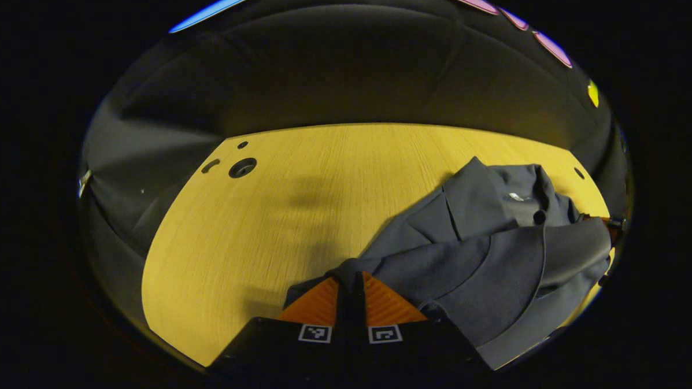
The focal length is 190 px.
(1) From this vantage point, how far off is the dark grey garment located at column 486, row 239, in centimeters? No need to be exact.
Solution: about 14 cm
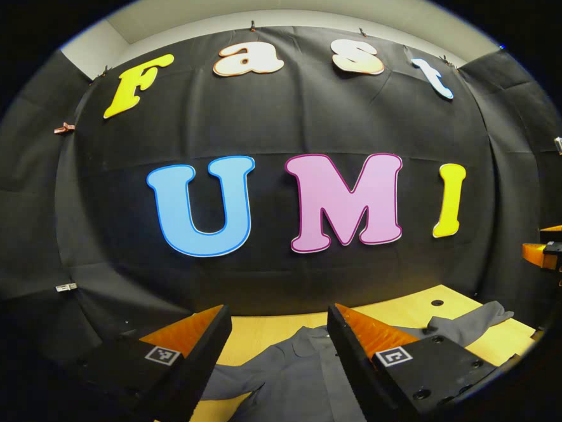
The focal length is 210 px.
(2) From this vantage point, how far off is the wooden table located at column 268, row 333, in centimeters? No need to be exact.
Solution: about 56 cm
